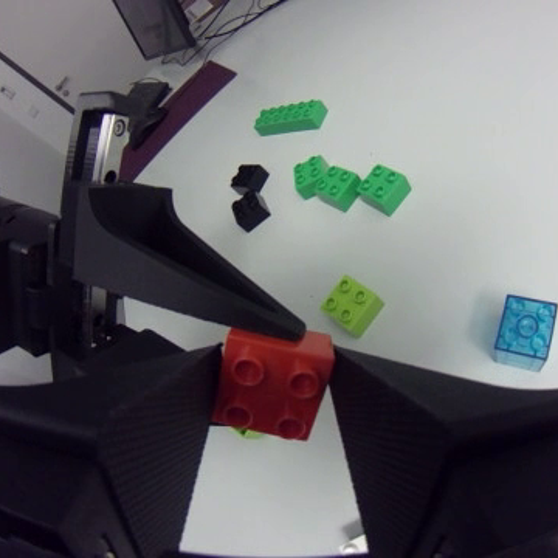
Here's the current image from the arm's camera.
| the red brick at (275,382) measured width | 0.031 meters |
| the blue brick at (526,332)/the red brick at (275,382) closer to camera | the red brick |
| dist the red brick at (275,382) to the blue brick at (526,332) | 0.136 meters |
